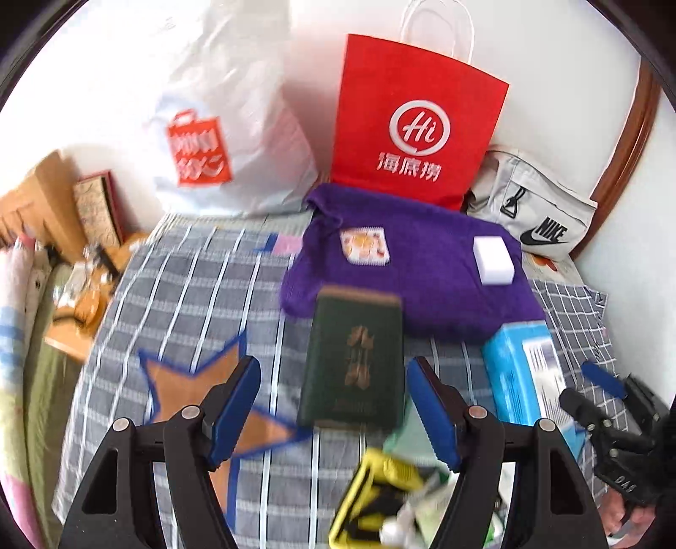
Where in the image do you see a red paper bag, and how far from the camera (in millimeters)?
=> (418, 123), 279 mm
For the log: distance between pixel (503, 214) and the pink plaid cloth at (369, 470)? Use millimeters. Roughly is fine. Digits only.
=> not visible
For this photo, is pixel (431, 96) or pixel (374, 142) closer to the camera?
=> pixel (431, 96)
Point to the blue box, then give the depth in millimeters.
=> (524, 372), 205 mm
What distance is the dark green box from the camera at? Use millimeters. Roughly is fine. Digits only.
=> 194
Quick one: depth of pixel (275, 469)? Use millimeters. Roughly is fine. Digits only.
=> 186
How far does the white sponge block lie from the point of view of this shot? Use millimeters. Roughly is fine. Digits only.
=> 321
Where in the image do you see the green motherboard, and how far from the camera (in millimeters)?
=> not in view
